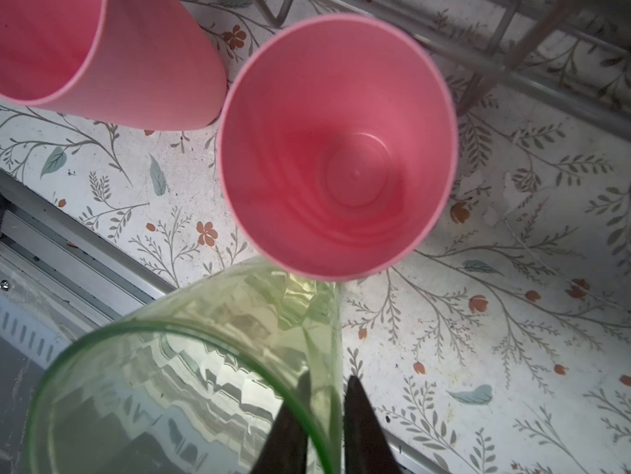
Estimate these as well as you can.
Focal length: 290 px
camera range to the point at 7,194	27 cm
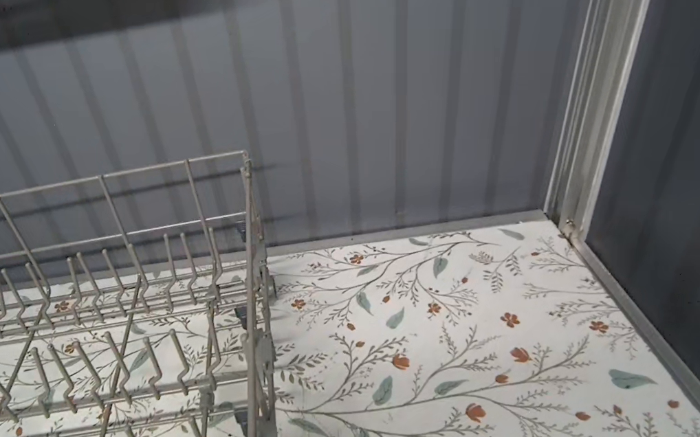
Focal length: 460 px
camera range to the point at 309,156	56 cm
